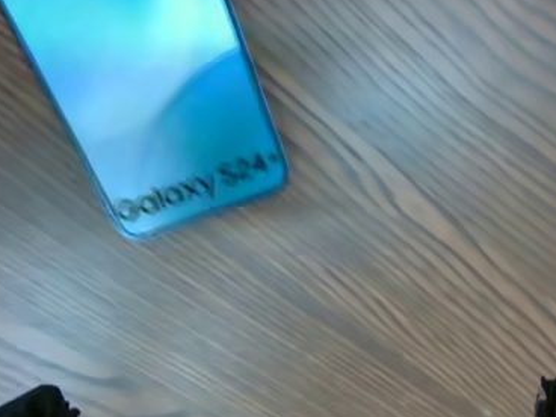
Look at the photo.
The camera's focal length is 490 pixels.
where's the phone near (127, 27) from the tool tip, lateral vertical and depth
A rough figure will do.
Answer:
Left by 6 cm, then up by 6 cm, then forward by 12 cm
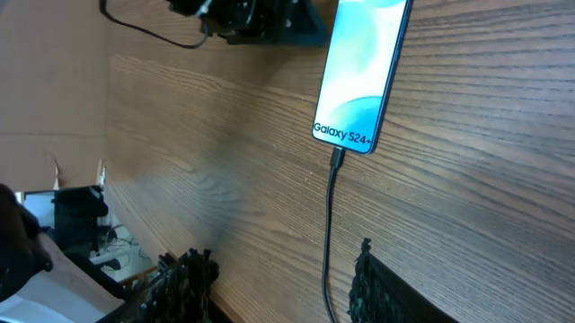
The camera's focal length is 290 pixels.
where's the phone near (370, 25) from the tool tip, lateral vertical and depth
A rough figure will do.
Answer:
Right by 8 cm, then up by 7 cm, then forward by 23 cm
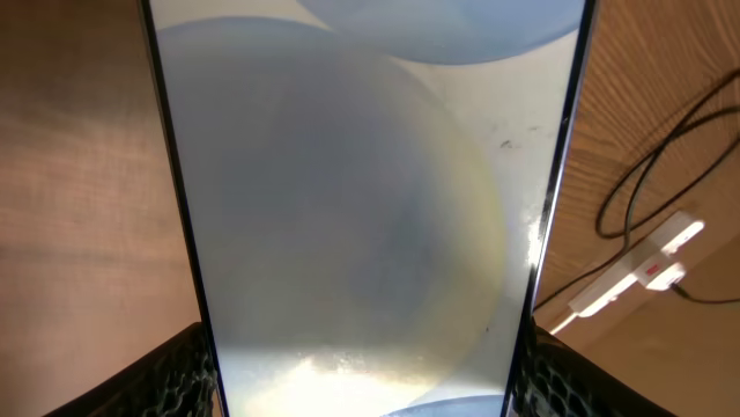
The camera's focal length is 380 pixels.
where's the phone near (368, 116) from the tool tip, lateral vertical and depth
A rough figure will do.
Answer:
Right by 0 cm, then up by 6 cm, then back by 0 cm
